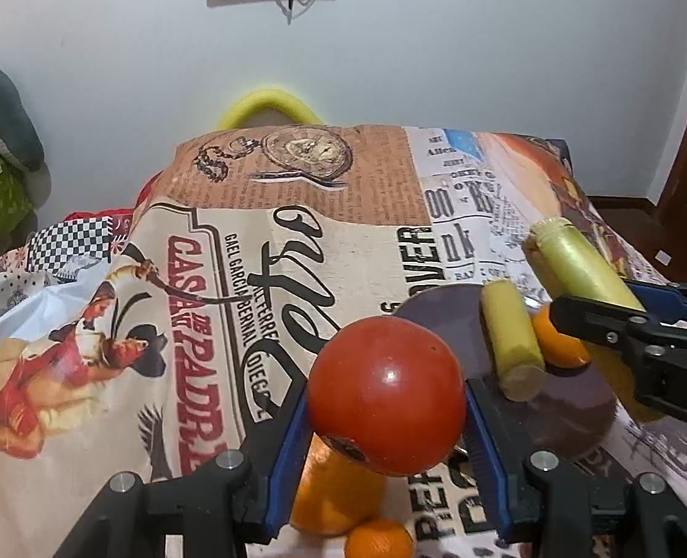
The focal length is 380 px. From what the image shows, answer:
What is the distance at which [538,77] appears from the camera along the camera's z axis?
3.840ft

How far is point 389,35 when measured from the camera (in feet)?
3.400

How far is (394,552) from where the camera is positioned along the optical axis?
152mm

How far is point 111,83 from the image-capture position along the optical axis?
0.947m

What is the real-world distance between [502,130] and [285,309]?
1.355 m

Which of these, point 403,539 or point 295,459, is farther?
point 403,539

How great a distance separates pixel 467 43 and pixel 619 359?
1.304 meters

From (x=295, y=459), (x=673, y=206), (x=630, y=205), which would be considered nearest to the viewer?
(x=295, y=459)

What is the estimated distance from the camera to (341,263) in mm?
372

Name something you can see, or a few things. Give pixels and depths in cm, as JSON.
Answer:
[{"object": "dark round plate", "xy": [572, 405], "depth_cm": 23.6}, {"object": "small orange mandarin", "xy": [379, 546], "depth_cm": 15.3}]

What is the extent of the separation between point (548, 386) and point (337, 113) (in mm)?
1155

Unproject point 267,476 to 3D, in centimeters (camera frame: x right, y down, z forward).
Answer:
(-1.7, 4.1, 7.1)

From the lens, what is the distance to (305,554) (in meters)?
0.173

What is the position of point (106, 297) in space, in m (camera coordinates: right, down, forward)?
(-0.192, 0.013, 0.260)

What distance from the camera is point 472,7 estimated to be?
0.980 m

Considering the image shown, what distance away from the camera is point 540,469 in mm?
63

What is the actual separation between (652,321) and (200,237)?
385 mm

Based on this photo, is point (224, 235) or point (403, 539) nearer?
point (403, 539)
